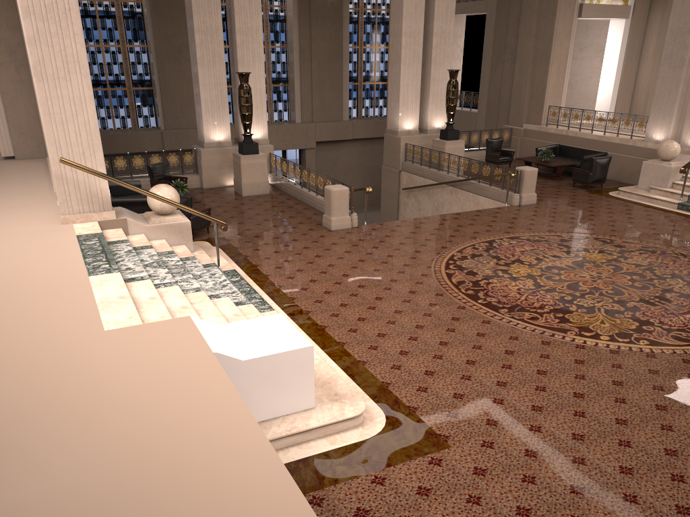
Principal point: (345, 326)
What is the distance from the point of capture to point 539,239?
1134cm

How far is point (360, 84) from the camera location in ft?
79.3

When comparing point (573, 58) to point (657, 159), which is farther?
point (573, 58)

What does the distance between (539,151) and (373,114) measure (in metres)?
9.38

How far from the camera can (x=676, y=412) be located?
5888 millimetres

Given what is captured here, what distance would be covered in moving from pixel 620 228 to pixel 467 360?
23.0 ft

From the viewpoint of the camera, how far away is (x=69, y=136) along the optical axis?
8189mm

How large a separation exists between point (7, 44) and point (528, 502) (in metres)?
13.9

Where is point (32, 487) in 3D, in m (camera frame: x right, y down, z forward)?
(-1.80, 0.93, 3.42)

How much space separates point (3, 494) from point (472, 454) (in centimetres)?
362

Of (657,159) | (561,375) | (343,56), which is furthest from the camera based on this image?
(343,56)

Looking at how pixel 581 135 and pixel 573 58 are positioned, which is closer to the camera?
pixel 581 135

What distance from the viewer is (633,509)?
4640 millimetres

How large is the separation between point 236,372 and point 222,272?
383 centimetres

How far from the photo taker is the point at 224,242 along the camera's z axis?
1110cm

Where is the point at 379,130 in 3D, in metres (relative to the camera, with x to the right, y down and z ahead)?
(1.42, -8.04, 24.37)

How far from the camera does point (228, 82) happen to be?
21905 mm

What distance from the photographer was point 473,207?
15017mm

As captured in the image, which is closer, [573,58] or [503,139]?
[503,139]

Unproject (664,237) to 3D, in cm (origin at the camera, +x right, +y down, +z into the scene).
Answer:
(614, -170, 1141)

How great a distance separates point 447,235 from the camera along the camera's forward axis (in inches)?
453

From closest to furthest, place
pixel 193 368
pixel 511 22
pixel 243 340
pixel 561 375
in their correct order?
pixel 193 368 → pixel 243 340 → pixel 561 375 → pixel 511 22

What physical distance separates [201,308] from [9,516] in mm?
3778
